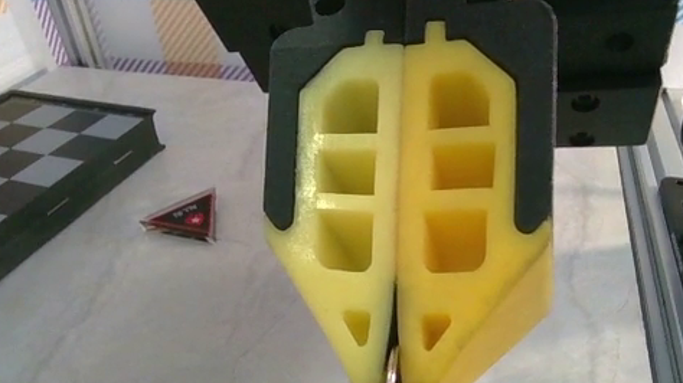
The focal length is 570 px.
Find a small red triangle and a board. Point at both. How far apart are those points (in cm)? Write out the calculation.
Small red triangle: at (193, 213), depth ≈ 46.2 cm
Board: at (18, 182), depth ≈ 44.7 cm
Gap across the image ≈ 13.8 cm
Depth gap = 46.2 - 44.7 = 1.5 cm
Straight-line distance = √(gap across the image² + depth gap²) = √(13.8² + 1.5²) = 13.9 cm
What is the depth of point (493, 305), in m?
0.089
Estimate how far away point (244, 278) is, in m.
0.410
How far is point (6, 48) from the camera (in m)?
0.705
